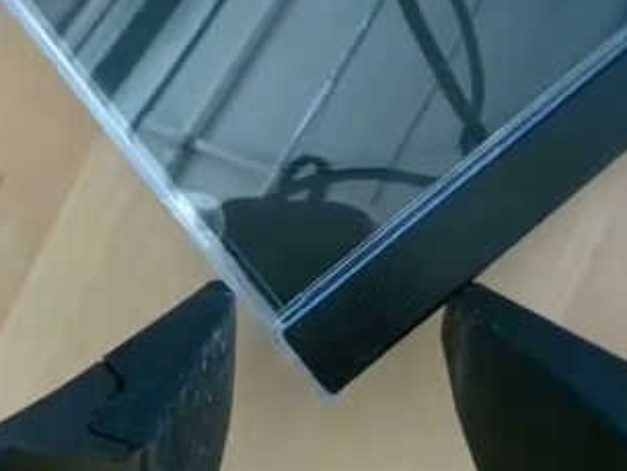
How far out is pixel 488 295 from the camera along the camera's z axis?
9.8 centimetres

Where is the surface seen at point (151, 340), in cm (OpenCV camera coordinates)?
(-2.0, 1.3, 8.1)

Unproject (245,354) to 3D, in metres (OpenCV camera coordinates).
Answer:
(-0.013, 0.023, 0.129)

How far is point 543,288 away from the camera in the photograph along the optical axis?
131 millimetres

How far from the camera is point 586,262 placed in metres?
0.132

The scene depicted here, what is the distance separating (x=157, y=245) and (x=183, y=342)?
5.2 centimetres

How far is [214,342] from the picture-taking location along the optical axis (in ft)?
0.286

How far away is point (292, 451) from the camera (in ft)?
0.423

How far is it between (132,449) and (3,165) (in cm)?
9.0

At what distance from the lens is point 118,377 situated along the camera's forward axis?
0.232ft

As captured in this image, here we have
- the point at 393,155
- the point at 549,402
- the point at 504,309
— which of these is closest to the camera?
the point at 549,402

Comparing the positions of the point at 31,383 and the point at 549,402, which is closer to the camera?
the point at 549,402

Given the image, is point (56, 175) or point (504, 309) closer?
point (504, 309)

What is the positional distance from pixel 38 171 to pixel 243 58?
48 millimetres

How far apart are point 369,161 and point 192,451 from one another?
57 millimetres

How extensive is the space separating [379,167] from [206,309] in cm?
4.1

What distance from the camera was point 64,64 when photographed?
0.124 meters

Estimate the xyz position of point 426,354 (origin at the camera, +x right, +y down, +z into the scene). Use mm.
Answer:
(21, 22, 130)

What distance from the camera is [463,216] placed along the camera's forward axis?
110mm

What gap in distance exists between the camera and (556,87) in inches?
4.41

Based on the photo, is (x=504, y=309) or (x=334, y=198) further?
(x=334, y=198)

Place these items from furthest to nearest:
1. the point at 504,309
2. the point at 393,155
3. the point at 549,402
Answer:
the point at 393,155 > the point at 504,309 > the point at 549,402
